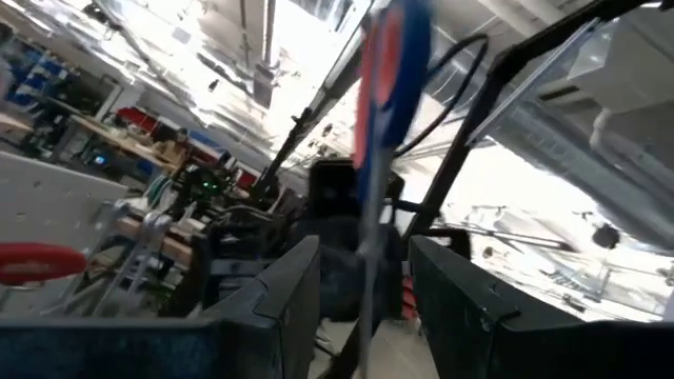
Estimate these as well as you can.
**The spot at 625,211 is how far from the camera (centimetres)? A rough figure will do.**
307 centimetres

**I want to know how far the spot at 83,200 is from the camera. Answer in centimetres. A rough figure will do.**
28 centimetres

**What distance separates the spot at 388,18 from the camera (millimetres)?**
114 millimetres

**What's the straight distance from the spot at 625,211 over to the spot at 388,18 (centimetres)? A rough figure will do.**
393 centimetres

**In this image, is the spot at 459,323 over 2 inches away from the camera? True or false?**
true

